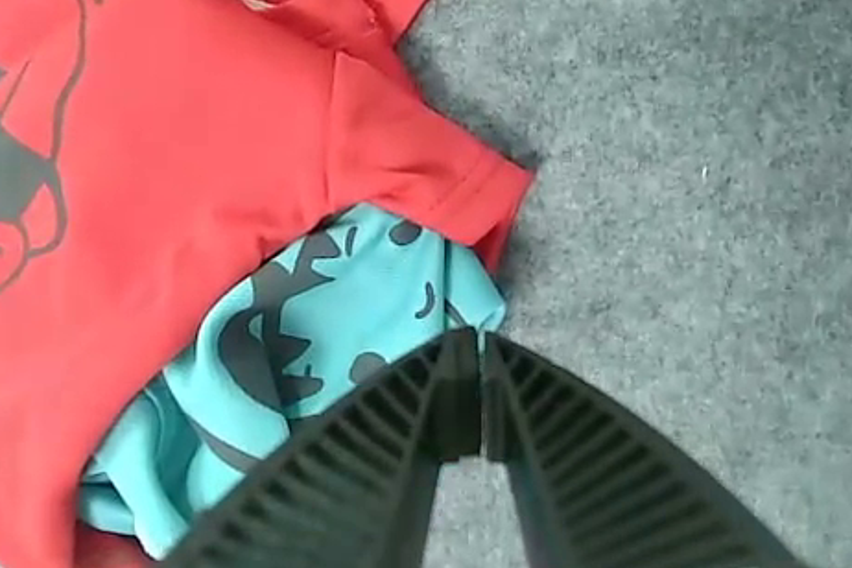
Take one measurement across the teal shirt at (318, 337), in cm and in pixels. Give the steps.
Real size: about 12.1 cm
Edge pixels: (80, 501), (455, 243)
Size in pixels = sqrt((455 - 80)^2 + (501 - 243)^2) = 455 px
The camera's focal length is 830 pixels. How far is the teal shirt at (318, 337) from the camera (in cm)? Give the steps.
Depth = focal length * real size / size in pixels = 830 * 12.1 / 455 = 22.1 cm
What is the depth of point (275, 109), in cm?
22.8
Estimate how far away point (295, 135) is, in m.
0.228
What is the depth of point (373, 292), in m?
0.236
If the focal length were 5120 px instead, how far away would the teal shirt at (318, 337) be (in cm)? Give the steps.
Depth = focal length * real size / size in pixels = 5120 * 12.1 / 455 = 136.2 cm
